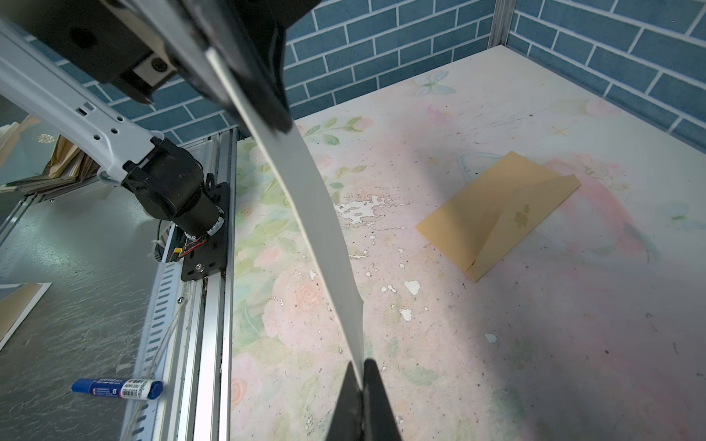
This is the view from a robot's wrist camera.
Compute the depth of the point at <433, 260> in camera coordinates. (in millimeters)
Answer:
340 millimeters
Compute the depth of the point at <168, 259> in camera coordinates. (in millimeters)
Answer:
430 millimeters
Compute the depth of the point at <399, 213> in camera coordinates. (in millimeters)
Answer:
395 millimeters
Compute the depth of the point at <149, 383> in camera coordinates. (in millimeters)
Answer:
295 millimeters
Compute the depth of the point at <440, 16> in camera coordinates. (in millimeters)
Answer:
604 millimeters
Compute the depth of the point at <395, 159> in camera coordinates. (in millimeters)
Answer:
467 millimeters
